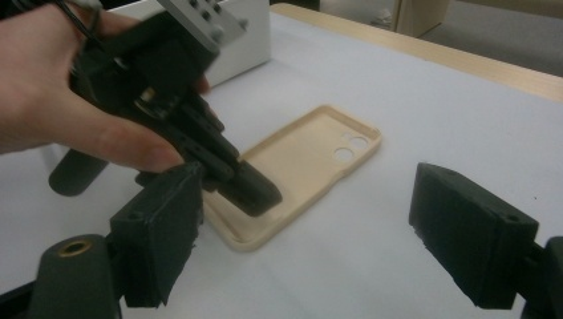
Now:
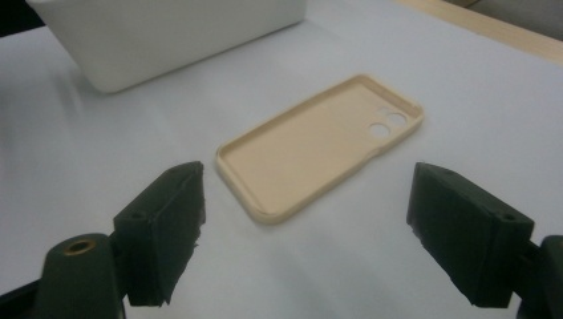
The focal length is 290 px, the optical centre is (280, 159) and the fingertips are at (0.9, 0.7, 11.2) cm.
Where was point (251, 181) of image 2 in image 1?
[228, 213]
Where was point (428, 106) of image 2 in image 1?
[385, 129]
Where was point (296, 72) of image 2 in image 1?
[266, 108]
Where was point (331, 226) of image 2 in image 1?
[305, 247]
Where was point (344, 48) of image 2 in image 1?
[308, 82]
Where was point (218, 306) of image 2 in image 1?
out of view
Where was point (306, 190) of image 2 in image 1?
[279, 216]
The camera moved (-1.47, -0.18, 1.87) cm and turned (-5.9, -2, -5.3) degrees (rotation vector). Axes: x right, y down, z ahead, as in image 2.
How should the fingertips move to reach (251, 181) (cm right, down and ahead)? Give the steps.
Match in image 1: (228, 213)
Lens distortion: small
With the camera's turn undone = (228, 213) rotated by (5.9, 2, 5.3) degrees = (236, 178)
Disparity in x = 236 − 251 = -15 px
Pixels from centre = 236 − 280 = -44 px
Depth = (focal length × move right − pixels from centre × move ahead) ÷ disparity = (290 × (-1.47) − (-44) × 1.87) ÷ (-15) = (-426.3 − (-82.28)) ÷ (-15) = -344.02 ÷ (-15) = 22.9 cm
Right of the camera = (x − centre x) × depth ÷ focal length = (251 − 280) × 22.9 ÷ 290 = -2.3 cm
Down from the camera = (y − centre y) × depth ÷ focal length = (181 − 159) × 22.9 ÷ 290 = 1.7 cm
Offset = (right, down, depth) − fingertips = (-2.3, 1.7, 22.9) − (0.9, 0.7, 11.2) = (-3.2, 1.0, 11.7) cm
If I closed now, would that point be between the fingertips? no
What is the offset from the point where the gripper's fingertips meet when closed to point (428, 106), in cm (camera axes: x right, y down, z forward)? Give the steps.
Match in image 1: (385, 129)
Lens distortion: small
With the camera's turn undone = (385, 129) rotated by (5.9, 2, 5.3) degrees = (402, 108)
Disparity in x = 402 − 428 = -26 px
Pixels from centre = 402 − 280 = 122 px
Depth = (focal length × move right − pixels from centre × move ahead) ÷ disparity = (290 × (-1.47) − 122 × 1.87) ÷ (-26) = (-426.3 − 228.14) ÷ (-26) = -654.44 ÷ (-26) = 25.2 cm
Right of the camera = (x − centre x) × depth ÷ focal length = (428 − 280) × 25.2 ÷ 290 = 12.9 cm
Down from the camera = (y − centre y) × depth ÷ focal length = (106 − 159) × 25.2 ÷ 290 = -4.6 cm
Offset = (right, down, depth) − fingertips = (12.9, -4.6, 25.2) − (0.9, 0.7, 11.2) = (12.0, -5.3, 14.0) cm
If I closed now, would that point be between the fingertips? no
